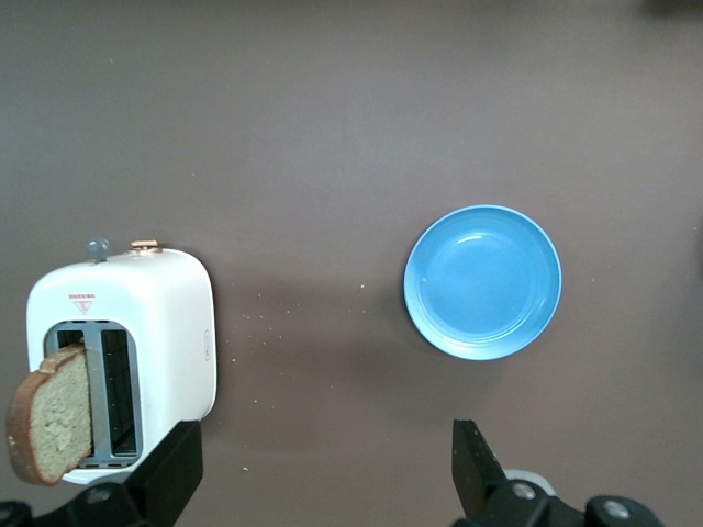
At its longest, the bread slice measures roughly 11 centimeters.
